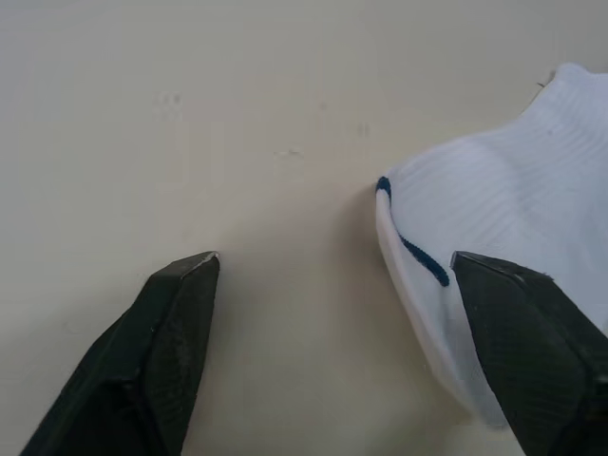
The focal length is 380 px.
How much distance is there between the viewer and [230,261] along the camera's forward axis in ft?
0.35

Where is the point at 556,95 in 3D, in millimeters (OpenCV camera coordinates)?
(126, -66, 187)

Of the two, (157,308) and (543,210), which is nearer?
(157,308)

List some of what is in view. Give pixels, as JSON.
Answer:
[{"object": "table", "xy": [237, 94]}]

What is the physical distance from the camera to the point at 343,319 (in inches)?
4.13

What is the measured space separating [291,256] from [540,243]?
0.09 metres

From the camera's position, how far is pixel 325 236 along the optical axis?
11.4 cm

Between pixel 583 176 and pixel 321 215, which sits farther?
pixel 583 176

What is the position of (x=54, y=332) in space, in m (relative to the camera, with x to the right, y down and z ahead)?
(-0.059, 0.025, 0.088)

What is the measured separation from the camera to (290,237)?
11.2 cm

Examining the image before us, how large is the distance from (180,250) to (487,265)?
0.255ft

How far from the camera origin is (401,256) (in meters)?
0.10

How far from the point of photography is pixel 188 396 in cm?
7.4

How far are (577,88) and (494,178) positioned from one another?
0.11m

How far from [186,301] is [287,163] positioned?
0.06 m

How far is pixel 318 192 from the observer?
4.69 inches

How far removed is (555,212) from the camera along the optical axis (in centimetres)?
14.0

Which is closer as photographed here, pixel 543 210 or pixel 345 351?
pixel 345 351
